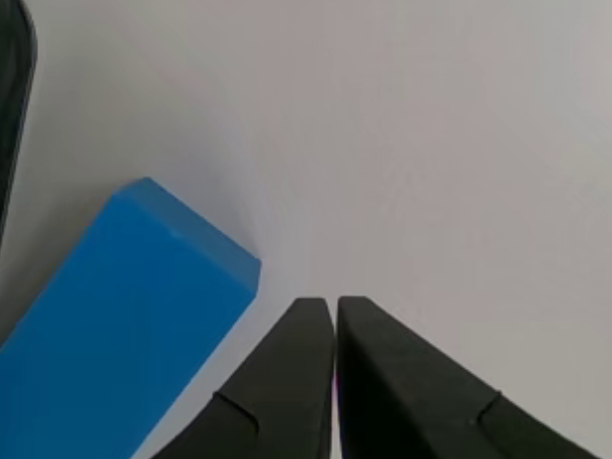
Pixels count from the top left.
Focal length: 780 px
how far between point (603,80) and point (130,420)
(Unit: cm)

15.1 centimetres

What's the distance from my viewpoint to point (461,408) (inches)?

2.8 inches

